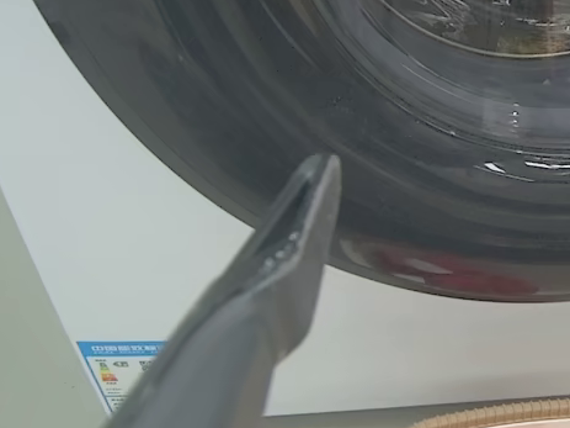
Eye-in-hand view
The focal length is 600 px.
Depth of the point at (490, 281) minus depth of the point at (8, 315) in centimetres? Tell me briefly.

About -33.3 cm.

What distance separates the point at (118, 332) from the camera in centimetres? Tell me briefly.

About 46.4 cm.

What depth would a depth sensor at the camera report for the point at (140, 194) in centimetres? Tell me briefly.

Estimated at 36.1 cm.

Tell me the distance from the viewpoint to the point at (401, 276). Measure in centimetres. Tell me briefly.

34.8 cm.

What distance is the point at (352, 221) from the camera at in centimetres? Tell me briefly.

32.4 cm, roughly.

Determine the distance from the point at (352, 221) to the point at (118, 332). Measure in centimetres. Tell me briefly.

~21.5 cm

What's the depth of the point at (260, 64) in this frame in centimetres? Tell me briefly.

Around 28.0 cm.

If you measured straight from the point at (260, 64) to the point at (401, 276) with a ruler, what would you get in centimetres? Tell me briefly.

Roughly 14.8 cm in a straight line.

